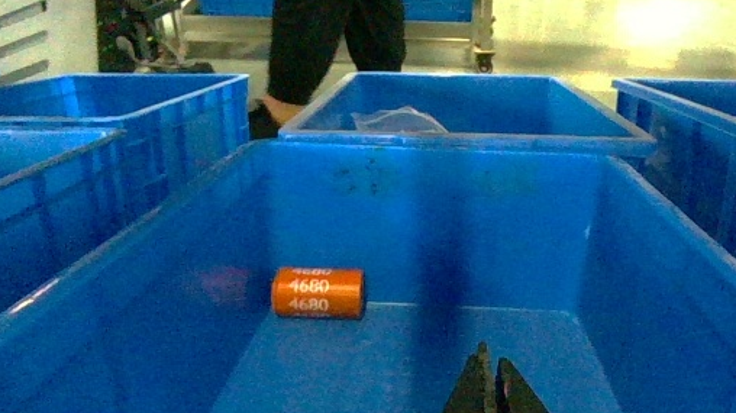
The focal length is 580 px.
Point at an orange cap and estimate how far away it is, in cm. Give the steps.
Location: (319, 293)
Edge pixels: (273, 291), (362, 294)
Span in pixels = sqrt((362 - 273)^2 + (294 - 291)^2) = 89 px
Physical span ≈ 7.9 cm
Distance = focal length * physical span / span in pixels = 580 * 7.9 / 89 = 51.5 cm
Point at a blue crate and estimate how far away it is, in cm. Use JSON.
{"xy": [716, 412], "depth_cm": 28.2}
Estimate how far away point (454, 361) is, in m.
0.476
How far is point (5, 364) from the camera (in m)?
0.208
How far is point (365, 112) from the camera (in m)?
0.937
